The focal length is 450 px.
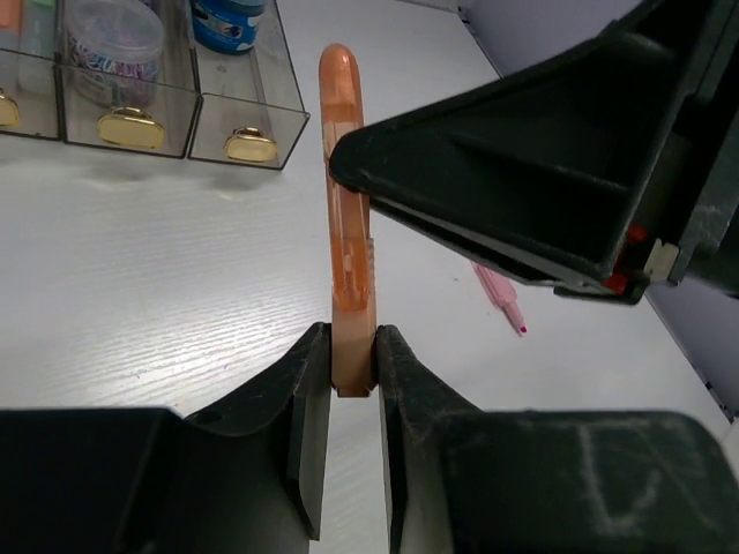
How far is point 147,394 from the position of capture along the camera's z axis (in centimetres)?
25.6

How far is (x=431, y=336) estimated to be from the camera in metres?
0.38

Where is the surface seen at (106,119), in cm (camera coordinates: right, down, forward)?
(-16.5, -10.2, 27.8)

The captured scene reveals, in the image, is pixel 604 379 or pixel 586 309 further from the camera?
pixel 586 309

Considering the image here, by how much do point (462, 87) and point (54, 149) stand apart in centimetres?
49.2

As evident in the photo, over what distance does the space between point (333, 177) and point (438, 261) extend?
306 millimetres

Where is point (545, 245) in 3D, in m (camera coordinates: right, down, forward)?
(0.046, -0.010, 0.119)

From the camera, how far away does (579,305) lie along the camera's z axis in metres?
0.50

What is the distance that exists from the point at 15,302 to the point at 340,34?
0.45 metres

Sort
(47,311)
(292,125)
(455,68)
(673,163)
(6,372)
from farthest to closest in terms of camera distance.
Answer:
(455,68) → (292,125) → (47,311) → (6,372) → (673,163)

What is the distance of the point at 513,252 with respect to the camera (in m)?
0.13

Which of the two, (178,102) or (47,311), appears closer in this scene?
(47,311)

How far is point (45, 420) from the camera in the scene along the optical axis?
1.36 inches

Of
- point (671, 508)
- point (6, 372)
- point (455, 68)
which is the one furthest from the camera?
point (455, 68)

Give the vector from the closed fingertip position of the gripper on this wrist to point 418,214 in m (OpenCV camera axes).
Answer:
(0.019, -0.036, -0.020)

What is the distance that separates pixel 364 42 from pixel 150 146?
34.5 cm

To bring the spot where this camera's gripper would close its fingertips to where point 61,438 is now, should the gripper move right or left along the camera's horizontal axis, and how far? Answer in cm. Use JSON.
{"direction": "left", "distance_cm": 1.7}

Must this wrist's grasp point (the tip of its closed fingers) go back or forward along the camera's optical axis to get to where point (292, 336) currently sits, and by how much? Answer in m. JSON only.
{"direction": "forward", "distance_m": 0.168}

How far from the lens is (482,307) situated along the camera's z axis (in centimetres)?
42.5

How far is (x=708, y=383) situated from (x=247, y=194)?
0.63 meters

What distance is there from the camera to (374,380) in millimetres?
95

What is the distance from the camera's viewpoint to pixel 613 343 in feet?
1.64

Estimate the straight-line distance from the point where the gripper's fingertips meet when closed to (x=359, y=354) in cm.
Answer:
2.0

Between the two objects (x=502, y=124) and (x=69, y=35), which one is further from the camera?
(x=69, y=35)

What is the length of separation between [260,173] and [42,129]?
14.7 cm

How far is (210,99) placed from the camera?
0.30 metres

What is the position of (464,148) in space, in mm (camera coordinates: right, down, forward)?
(26, -38, 125)
